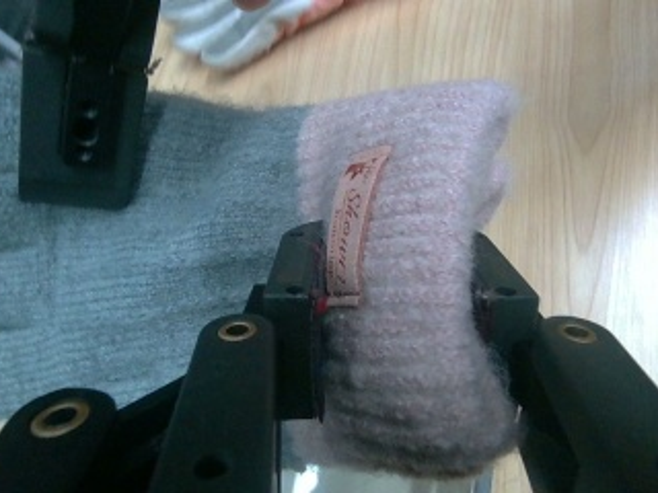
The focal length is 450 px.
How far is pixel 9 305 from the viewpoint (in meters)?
0.121

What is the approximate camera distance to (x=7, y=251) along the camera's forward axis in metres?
0.120

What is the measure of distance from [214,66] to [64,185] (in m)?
0.310

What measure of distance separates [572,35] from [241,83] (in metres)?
0.237

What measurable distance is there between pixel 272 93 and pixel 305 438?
11.73 inches

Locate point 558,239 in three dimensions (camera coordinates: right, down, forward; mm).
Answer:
(124, -4, 238)

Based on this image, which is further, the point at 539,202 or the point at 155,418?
the point at 539,202

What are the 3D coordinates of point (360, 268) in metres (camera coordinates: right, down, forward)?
(0.006, 0.004, 0.084)

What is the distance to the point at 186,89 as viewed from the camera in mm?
377

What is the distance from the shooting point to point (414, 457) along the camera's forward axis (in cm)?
7.7

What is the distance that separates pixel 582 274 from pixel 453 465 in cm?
19.1

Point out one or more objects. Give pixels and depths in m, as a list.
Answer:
- pink ribbed cuff (418, 255): 0.079 m
- small sewn label (352, 220): 0.088 m

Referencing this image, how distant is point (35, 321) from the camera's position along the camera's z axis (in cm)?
12.2

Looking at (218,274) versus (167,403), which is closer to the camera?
(167,403)

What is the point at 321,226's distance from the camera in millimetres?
101

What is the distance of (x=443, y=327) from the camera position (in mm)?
74

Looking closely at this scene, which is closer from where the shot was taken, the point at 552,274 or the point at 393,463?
the point at 393,463

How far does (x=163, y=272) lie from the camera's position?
118mm
